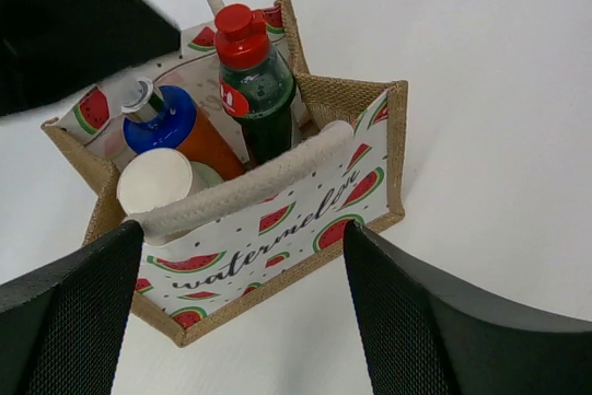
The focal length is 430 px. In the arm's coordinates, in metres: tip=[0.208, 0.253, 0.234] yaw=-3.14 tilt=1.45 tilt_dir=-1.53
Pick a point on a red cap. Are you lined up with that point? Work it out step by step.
Red cap: pixel (243, 45)
Spot straight below the gripper: (316, 345)
Error right in the picture ≈ -0.007 m
Error up in the picture ≈ 0.120 m
Picture right, in the arm's axes = (cos(yaw), sin(yaw)) = (cos(-3.14), sin(-3.14)) = (-1.000, -0.002)
Picture up, in the arm's axes = (-sin(yaw), cos(yaw)) = (0.002, -1.000)
Move = error right × picture right + error up × picture up = -0.007 × (-1.000, -0.002) + 0.120 × (0.002, -1.000) = (0.007, -0.120) m
New position = tip + move = (0.208, 0.253) + (0.007, -0.120) = (0.215, 0.133) m
Distance to move = √(0.007² + (-0.120)²) = 0.120 m
Lined up (within 0.02 m)? 0.120 ≥ 0.02, so no
